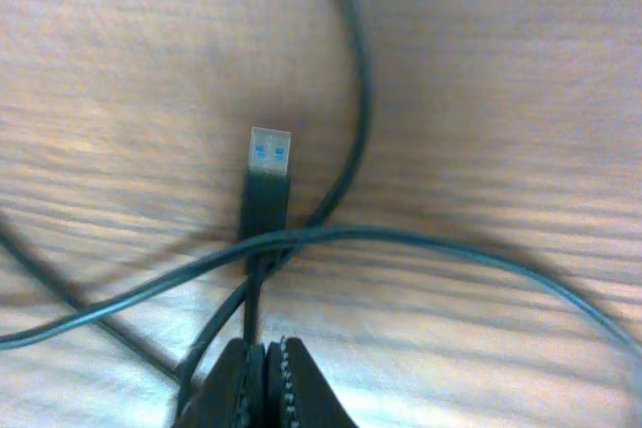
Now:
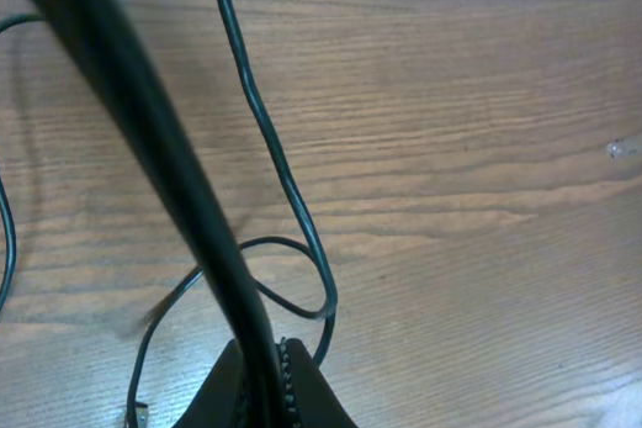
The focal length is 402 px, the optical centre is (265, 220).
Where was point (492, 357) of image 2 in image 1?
out of view
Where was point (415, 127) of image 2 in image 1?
[640, 275]
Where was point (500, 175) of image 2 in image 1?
out of view
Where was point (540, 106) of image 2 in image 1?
out of view
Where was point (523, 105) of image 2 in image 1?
out of view
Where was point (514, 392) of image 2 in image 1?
out of view
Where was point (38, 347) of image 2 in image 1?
out of view
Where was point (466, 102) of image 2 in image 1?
out of view
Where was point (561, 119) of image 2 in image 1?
out of view
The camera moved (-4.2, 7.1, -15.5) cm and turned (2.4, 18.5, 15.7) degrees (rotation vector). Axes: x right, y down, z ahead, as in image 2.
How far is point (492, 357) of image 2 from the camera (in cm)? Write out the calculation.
In image 1: out of view, so can't triangulate
Depth by eye ≈ 32.5 cm
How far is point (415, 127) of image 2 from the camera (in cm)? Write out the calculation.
In image 1: (640, 275)
Lens distortion: small
Corrected for the turn = (640, 275) rotated by (-2.4, -18.5, -15.7) degrees = (452, 212)
Disparity in y = 212 - 127 = 85 px
Pixels from centre = 212 - 220 = -8 px
Depth = (focal length * move down - pixels from centre * move ahead) / disparity = (402 * 7.1 - (-8) * (-15.5)) / 85 = (2854.2 - 124) / 85 = 2730.2 / 85 = 32.1 cm
